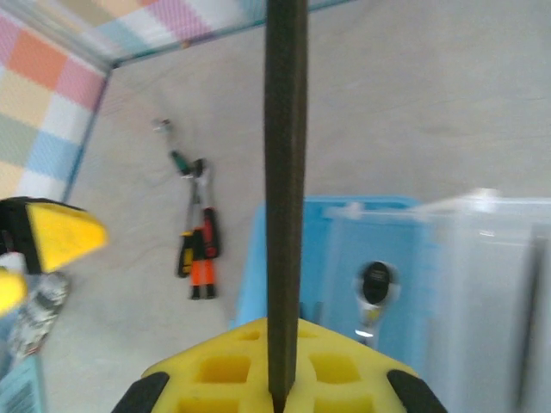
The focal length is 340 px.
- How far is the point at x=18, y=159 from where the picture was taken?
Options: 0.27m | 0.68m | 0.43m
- 0.68m
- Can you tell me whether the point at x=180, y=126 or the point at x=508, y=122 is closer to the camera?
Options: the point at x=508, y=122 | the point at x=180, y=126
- the point at x=508, y=122
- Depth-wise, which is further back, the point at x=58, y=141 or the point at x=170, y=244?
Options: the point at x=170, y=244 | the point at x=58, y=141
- the point at x=58, y=141
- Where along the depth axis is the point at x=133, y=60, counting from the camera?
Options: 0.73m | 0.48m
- 0.73m
